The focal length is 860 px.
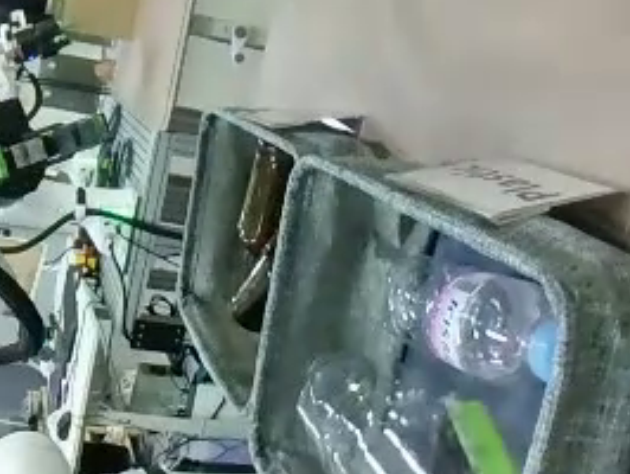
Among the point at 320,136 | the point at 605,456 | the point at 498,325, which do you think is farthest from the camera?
the point at 320,136

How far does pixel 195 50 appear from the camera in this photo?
219.0cm

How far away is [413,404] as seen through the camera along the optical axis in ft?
1.76

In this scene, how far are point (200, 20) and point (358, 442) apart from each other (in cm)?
177.1

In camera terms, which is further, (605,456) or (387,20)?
(387,20)

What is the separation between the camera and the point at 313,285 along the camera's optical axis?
1.869ft

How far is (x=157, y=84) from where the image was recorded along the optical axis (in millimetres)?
2204

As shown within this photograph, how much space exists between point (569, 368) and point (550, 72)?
23.6 centimetres

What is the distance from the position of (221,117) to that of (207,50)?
1469mm

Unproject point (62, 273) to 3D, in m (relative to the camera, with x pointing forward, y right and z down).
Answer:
(2.791, -0.837, 0.126)

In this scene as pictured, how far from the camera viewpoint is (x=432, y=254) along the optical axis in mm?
569

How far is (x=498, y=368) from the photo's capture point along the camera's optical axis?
0.43m

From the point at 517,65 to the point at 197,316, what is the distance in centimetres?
44.1

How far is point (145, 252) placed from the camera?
87.70 inches

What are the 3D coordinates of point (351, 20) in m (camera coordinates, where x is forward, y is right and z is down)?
(0.770, 0.036, -0.196)

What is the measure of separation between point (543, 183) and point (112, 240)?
6.284 feet

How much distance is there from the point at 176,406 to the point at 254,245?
1725 mm

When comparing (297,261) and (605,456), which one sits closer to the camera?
(605,456)

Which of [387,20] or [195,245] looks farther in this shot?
[195,245]

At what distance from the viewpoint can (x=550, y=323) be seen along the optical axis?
1.314 ft

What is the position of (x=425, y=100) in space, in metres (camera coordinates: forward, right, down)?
(0.624, 0.082, -0.099)

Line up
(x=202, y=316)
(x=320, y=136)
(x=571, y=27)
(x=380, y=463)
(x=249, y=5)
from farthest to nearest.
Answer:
1. (x=249, y=5)
2. (x=202, y=316)
3. (x=320, y=136)
4. (x=380, y=463)
5. (x=571, y=27)

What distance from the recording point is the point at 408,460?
1.701 ft
